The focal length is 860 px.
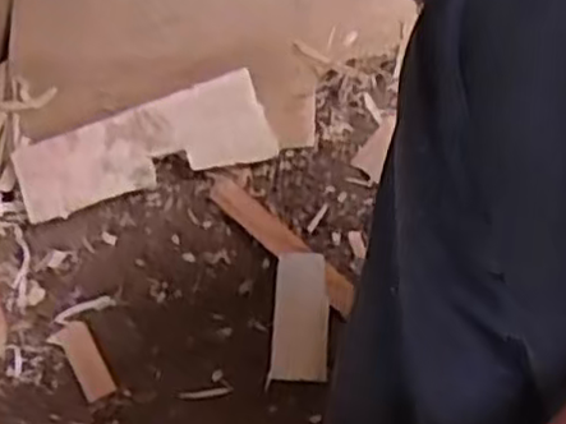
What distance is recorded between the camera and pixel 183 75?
2.836 ft

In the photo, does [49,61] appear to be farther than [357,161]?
Yes

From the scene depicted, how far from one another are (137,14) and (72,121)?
0.413 ft

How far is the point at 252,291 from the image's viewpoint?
781mm

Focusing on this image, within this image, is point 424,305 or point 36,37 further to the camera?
point 36,37

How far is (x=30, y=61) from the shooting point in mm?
885

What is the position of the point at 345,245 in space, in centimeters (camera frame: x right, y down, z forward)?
(5.6, 3.0, 77.4)

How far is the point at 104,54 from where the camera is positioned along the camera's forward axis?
88.4 cm

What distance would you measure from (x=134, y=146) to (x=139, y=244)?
0.298 feet

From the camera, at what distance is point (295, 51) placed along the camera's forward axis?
839mm

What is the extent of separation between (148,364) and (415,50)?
1.388ft

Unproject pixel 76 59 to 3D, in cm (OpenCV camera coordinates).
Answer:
(-20.4, -15.2, 88.3)

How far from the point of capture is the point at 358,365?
0.57m

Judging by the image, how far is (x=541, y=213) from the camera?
0.41 metres

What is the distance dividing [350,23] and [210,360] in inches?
13.87

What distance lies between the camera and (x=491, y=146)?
415 mm

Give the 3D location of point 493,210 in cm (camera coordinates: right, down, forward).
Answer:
(10.5, -0.1, 42.2)

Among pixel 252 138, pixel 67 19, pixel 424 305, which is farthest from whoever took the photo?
pixel 67 19

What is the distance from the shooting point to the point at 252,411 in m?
0.74

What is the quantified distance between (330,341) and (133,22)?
1.271ft

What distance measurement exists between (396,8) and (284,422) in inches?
16.25

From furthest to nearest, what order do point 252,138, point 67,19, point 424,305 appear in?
point 67,19, point 252,138, point 424,305

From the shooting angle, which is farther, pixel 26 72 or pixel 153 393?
pixel 26 72
